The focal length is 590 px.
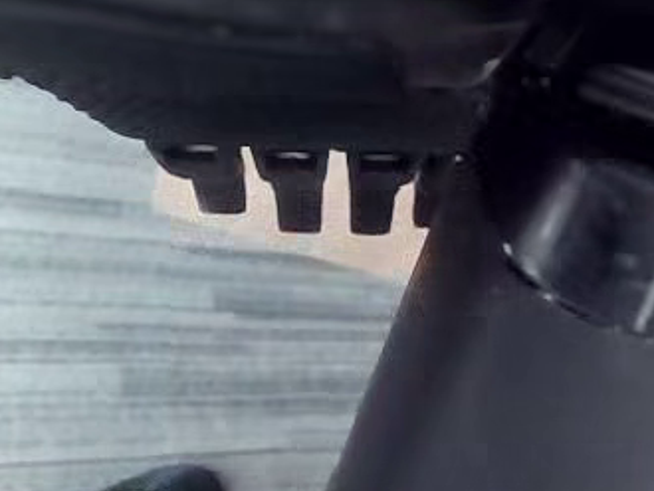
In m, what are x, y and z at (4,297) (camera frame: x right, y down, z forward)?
(-0.272, 0.047, 0.530)

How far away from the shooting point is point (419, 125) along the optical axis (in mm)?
70

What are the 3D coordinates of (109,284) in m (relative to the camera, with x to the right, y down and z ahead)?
(-0.195, 0.037, 0.557)

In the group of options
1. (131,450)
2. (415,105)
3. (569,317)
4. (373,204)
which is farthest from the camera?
(131,450)

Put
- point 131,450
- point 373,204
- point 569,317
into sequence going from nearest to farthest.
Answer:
point 569,317 → point 373,204 → point 131,450

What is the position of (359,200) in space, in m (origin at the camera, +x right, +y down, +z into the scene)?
(0.007, -0.010, 0.132)

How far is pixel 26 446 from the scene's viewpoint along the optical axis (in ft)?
1.616

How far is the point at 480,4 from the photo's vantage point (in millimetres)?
44

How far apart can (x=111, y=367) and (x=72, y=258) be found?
10.5 cm

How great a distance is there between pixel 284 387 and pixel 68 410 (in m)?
0.184

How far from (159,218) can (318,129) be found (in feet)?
1.769

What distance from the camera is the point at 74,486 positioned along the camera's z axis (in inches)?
19.29

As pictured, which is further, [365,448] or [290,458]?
[290,458]

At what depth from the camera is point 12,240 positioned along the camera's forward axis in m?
0.549

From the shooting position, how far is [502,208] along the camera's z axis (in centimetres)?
4.4

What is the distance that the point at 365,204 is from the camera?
13.2cm

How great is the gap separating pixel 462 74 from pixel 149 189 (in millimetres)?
576

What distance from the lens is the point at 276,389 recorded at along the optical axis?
0.562 metres

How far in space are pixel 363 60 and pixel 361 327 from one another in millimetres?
567

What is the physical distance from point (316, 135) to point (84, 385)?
1.658ft

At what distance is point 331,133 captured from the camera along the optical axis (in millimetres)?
79

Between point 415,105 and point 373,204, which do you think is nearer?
point 415,105
